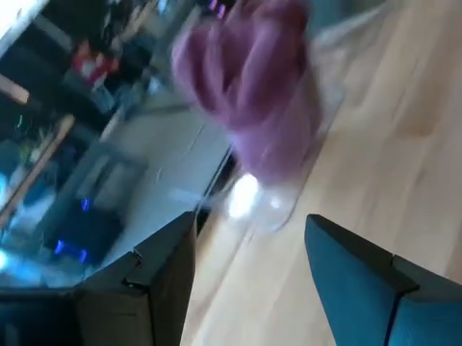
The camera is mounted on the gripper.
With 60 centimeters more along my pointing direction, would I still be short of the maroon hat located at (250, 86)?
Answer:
nope
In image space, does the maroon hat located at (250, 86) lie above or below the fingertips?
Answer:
above
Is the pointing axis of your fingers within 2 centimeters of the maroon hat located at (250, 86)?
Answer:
nope
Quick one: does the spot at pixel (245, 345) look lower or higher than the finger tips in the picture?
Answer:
lower
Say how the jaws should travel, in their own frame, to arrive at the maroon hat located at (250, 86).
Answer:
1.4 centimeters to the right; 2.8 centimeters up; 29.0 centimeters forward
